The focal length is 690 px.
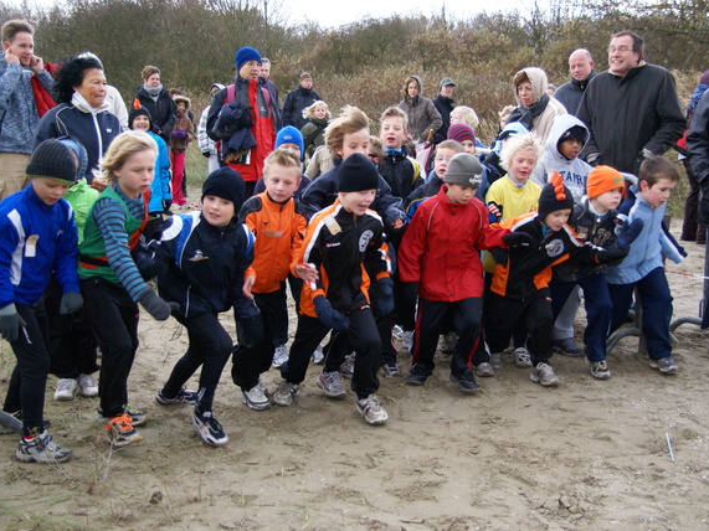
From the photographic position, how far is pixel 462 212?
497 centimetres

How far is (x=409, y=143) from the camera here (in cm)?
738

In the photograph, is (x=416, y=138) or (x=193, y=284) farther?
(x=416, y=138)

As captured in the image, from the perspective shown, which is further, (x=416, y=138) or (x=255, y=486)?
(x=416, y=138)

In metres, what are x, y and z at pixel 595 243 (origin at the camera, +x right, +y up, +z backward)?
(1.81, 0.16, -5.20)

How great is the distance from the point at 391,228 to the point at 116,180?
193 centimetres

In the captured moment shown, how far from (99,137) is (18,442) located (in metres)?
2.12

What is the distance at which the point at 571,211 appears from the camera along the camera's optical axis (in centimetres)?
512

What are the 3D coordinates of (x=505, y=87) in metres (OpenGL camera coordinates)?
(4.25, 5.00, -19.48)

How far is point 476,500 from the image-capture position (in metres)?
3.53

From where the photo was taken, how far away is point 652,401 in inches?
193

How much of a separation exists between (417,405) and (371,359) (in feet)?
2.10

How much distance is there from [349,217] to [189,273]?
1.07m

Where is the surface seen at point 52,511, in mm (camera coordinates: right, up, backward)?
(-1423, -1163, -3291)

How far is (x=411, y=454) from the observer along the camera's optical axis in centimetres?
403

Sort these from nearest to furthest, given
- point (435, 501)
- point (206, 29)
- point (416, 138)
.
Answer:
1. point (435, 501)
2. point (416, 138)
3. point (206, 29)

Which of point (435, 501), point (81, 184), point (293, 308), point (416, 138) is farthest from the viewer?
point (416, 138)

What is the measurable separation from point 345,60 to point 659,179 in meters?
24.0

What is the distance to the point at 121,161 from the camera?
390cm

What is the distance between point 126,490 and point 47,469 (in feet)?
1.66

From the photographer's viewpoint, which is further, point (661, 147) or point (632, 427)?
point (661, 147)

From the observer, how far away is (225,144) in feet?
24.2

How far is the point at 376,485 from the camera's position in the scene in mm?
3659
